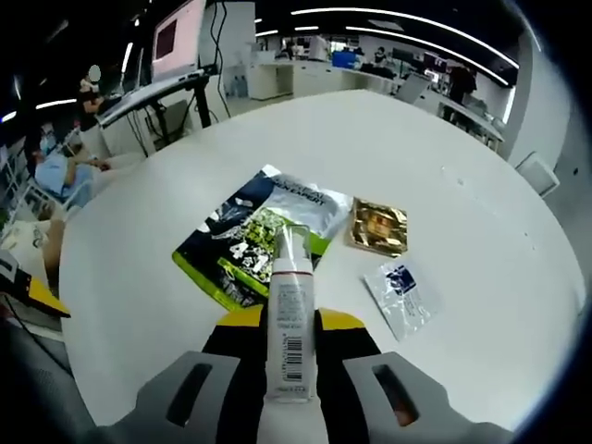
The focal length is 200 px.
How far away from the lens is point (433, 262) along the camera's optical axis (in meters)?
0.155

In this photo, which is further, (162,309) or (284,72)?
(284,72)

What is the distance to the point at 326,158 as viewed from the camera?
10.58 inches

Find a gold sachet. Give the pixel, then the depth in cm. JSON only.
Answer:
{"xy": [379, 225], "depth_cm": 18.4}

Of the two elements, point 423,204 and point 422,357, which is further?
point 423,204

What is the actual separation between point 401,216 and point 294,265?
0.139 m

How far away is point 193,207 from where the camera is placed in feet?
0.676

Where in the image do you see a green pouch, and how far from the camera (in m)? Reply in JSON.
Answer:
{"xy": [254, 236], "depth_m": 0.175}

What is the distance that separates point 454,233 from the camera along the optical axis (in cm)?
17.6

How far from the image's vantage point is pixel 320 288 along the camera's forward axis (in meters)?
0.146

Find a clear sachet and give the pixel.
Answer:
(400,294)

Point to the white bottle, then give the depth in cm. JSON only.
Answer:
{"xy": [290, 319], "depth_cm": 9.8}

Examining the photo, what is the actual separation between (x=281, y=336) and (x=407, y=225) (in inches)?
6.69

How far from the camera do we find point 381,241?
17.0 cm

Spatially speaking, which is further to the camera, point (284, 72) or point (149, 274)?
point (284, 72)

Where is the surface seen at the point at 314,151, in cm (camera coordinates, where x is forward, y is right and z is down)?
(28.2, 3.2, -10.9)

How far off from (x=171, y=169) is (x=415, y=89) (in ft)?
6.435

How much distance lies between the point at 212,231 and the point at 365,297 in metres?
0.150

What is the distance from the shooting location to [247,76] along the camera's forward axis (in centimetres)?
262.3

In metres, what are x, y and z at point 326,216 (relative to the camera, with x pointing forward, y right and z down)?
(0.191, 0.033, -0.006)

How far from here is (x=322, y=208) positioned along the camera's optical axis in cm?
19.8
